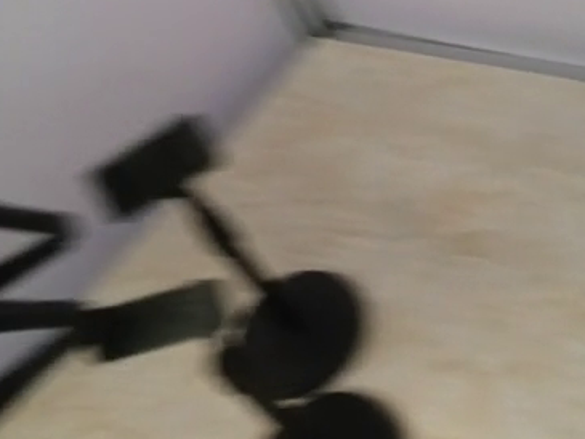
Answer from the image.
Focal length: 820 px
Estimate the true distance between the spot at pixel (x=23, y=327) and the spot at pixel (x=274, y=74). Use centimeters. Number only.
Answer: 66.1
please estimate depth for the spot at pixel (x=23, y=327)
Use centimeters. Number only.
Answer: 33.7
Give me the depth of the spot at pixel (x=566, y=106). Use centimeters. Number only.
Answer: 67.8
